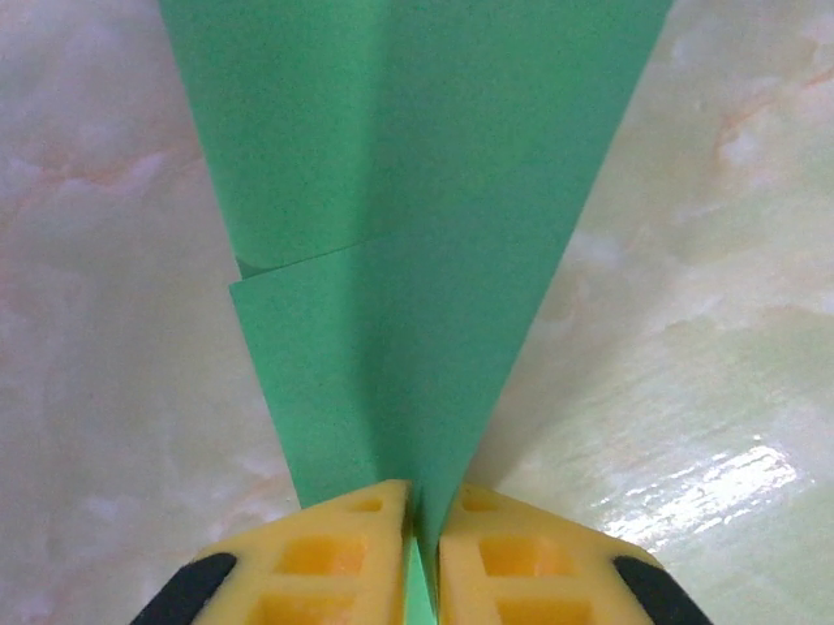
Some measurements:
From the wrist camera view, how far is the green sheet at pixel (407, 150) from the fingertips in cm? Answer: 6.0 centimetres
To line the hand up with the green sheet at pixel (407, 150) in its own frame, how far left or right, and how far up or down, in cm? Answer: left 0.3 centimetres; up 5.2 centimetres
